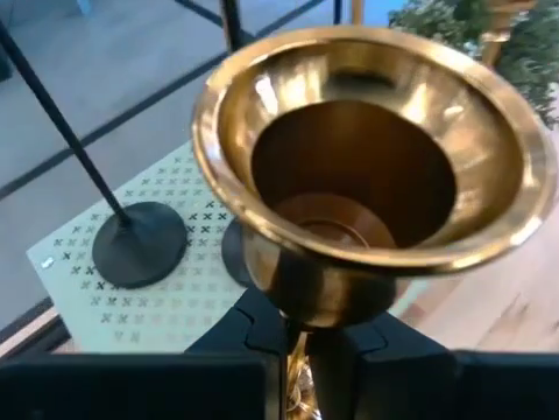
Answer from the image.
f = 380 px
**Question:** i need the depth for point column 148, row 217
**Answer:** 27.6 centimeters or so.

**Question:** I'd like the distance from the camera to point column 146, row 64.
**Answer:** Its depth is about 215.9 centimeters.

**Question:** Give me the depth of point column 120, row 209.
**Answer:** The camera is 24.3 centimeters from point column 120, row 209.

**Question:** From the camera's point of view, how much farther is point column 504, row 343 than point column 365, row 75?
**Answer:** About 28.1 centimeters further away.

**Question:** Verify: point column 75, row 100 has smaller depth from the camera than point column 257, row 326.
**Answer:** No

